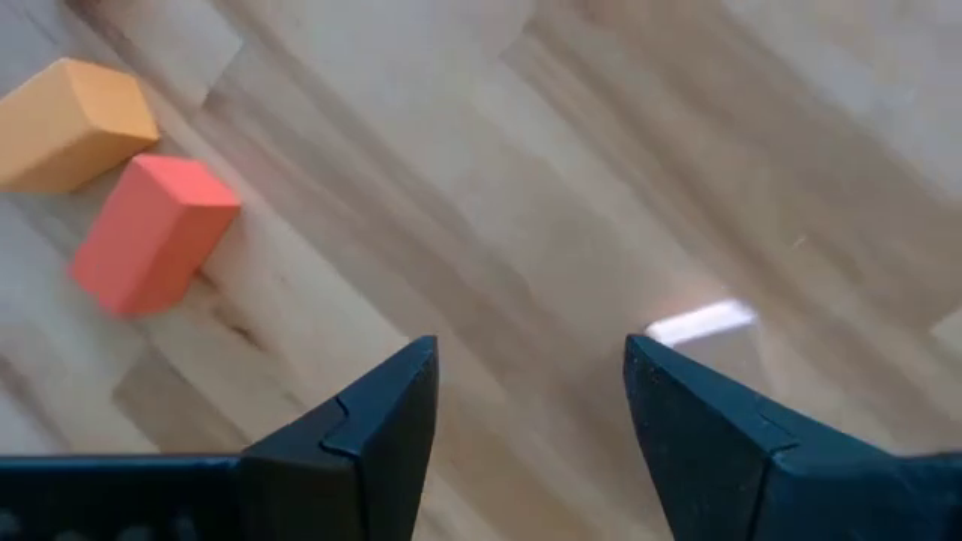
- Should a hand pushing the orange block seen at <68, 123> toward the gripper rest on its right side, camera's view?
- no
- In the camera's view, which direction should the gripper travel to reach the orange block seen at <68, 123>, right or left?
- left
